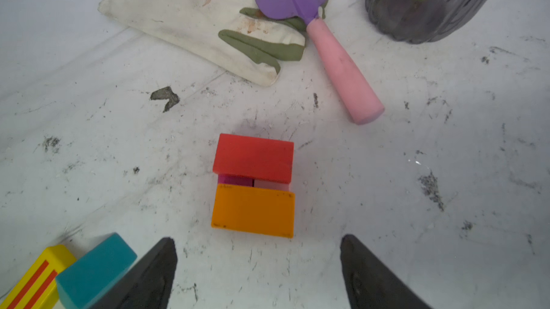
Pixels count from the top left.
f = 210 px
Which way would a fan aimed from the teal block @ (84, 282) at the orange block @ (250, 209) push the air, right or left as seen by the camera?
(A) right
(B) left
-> (A)
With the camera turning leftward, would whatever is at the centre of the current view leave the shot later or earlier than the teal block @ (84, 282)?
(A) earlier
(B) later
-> (A)
